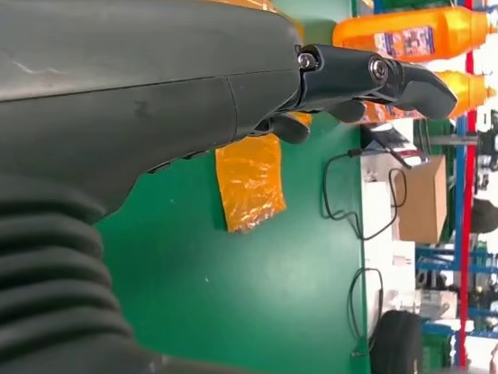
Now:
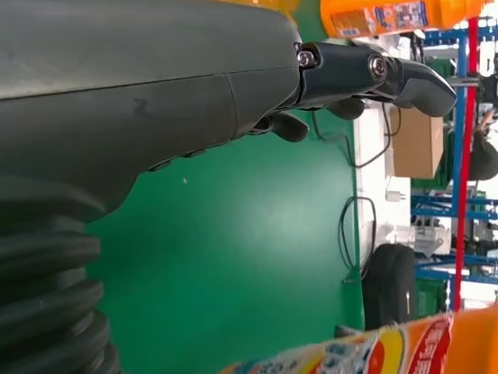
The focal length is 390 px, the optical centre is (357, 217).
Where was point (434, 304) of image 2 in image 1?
[439, 359]
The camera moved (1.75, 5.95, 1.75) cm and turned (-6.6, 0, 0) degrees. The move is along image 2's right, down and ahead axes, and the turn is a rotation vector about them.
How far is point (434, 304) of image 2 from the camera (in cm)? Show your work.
Same point in image 1: (439, 359)
Lens distortion: small
With the camera's turn undone = (439, 359) rotated by (6.6, 0, 0) degrees = (436, 310)
Parallax in y = 310 − 304 = 6 px, too small to triangulate
Depth ≈ 300.2 cm
